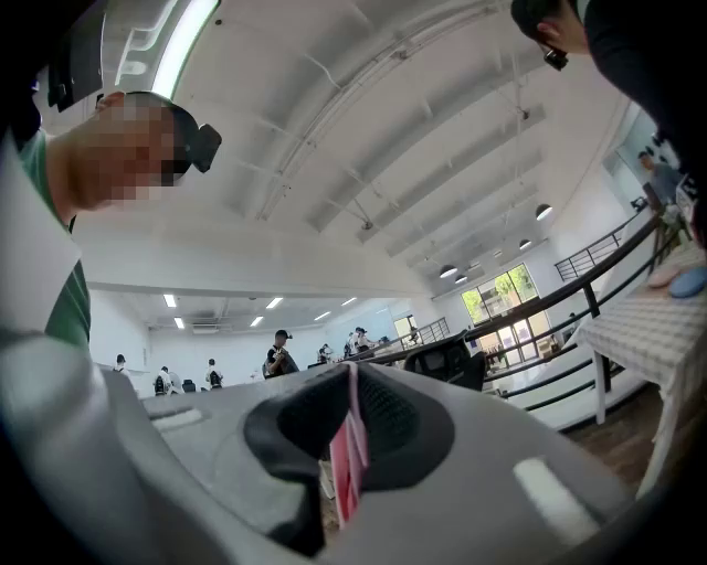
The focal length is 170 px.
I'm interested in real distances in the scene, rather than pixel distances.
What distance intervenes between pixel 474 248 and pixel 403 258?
352.2cm

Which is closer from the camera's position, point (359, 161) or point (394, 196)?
point (359, 161)

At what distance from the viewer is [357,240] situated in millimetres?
4659

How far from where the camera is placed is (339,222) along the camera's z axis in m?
3.827

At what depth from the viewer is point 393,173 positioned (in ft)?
9.707

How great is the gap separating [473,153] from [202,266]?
17.736 ft

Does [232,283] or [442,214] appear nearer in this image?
[232,283]

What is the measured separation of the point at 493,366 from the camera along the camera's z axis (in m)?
6.287

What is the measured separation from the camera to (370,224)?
2.742 meters

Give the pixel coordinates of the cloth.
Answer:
(349, 448)

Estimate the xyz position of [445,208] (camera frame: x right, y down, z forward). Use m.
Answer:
(2.733, -2.224, 4.369)

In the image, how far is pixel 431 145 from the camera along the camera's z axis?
8.015 feet

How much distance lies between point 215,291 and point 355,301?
18.792 feet

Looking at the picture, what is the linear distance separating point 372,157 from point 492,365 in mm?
9876

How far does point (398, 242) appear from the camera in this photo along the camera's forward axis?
18.250 feet

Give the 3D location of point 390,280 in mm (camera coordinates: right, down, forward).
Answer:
(1173, -43, 5309)

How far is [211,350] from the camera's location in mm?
5245

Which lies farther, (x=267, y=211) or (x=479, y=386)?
(x=267, y=211)
